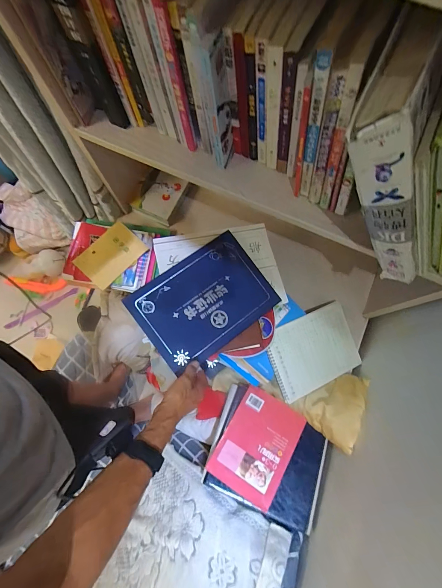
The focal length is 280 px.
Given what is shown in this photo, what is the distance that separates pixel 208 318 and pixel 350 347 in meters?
0.424

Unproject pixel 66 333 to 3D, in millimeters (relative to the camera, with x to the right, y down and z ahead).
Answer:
(-966, 249, 1736)

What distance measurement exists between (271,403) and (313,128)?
0.655 m

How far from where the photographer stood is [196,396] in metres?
0.551

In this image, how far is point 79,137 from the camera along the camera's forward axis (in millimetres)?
609

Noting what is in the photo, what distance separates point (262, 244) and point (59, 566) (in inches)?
26.86

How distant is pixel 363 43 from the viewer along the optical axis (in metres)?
0.313

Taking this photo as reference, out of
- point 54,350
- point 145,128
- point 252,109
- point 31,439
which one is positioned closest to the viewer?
point 31,439

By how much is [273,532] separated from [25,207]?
6.411 feet

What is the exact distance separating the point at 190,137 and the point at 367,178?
0.363 m

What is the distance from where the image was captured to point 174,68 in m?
0.415

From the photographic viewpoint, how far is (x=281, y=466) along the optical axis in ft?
2.257

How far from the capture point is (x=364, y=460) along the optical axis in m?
0.655

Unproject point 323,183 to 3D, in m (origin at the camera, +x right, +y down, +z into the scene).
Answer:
(0.176, -0.190, 0.476)

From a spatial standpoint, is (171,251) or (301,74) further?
(171,251)

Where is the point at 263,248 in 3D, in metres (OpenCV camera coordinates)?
(0.114, -0.124, 0.753)

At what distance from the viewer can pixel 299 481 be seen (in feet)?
2.242

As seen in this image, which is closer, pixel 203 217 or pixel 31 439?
pixel 31 439

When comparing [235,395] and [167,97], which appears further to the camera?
[235,395]

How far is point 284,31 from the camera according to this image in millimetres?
358

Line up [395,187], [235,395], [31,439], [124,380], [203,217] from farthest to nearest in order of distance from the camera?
1. [124,380]
2. [203,217]
3. [235,395]
4. [31,439]
5. [395,187]

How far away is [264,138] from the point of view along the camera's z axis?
1.623 feet

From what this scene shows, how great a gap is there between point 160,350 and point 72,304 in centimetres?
134.8
